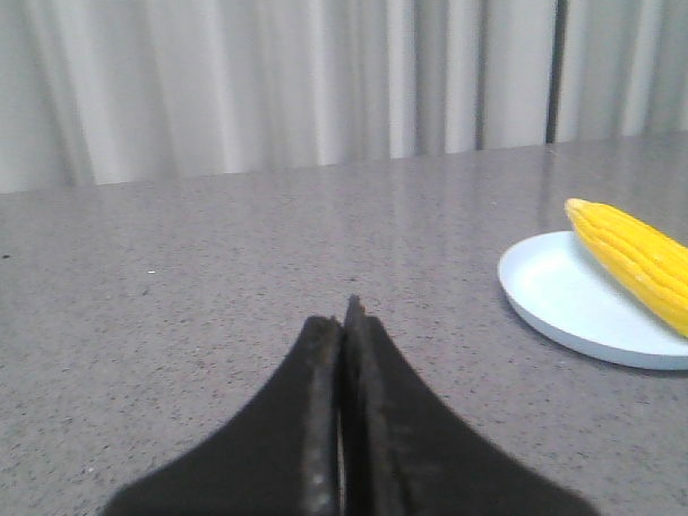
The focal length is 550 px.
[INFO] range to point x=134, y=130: 742 mm.
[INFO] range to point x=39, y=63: 698 mm.
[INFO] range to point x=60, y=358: 409 mm.
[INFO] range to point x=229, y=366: 391 mm.
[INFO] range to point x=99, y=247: 577 mm.
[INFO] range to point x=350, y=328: 118 mm.
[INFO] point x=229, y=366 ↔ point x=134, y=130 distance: 474 mm.
